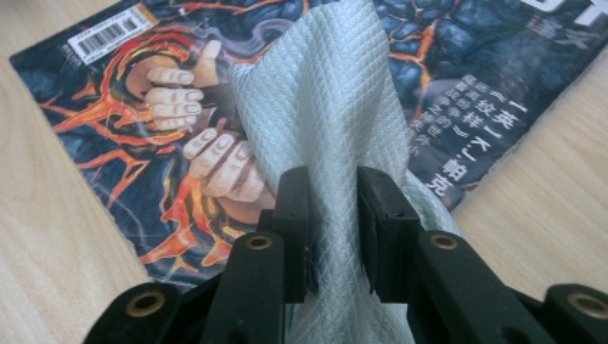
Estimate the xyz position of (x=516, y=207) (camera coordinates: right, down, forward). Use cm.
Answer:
(8.6, 1.4, 12.5)

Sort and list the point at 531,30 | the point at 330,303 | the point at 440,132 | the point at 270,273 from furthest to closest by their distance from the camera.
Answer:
the point at 531,30
the point at 440,132
the point at 330,303
the point at 270,273

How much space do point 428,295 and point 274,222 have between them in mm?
35

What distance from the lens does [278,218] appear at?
71 millimetres

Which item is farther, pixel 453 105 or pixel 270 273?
pixel 453 105

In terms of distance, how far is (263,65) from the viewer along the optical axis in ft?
0.31

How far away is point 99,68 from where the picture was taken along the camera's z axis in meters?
0.14

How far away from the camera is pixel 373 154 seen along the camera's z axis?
9.7cm

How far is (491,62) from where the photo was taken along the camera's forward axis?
142 mm

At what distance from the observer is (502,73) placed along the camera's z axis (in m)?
0.14

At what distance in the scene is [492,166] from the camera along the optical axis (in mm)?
119

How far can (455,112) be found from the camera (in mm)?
130

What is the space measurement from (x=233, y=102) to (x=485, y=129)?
10.5 centimetres

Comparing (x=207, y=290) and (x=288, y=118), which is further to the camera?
(x=288, y=118)

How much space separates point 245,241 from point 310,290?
0.03 m

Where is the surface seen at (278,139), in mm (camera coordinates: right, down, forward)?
(-8, -10, 96)

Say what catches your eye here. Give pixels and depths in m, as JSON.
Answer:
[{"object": "white cloth", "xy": [321, 108], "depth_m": 0.085}]

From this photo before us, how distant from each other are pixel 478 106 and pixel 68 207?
17.3cm
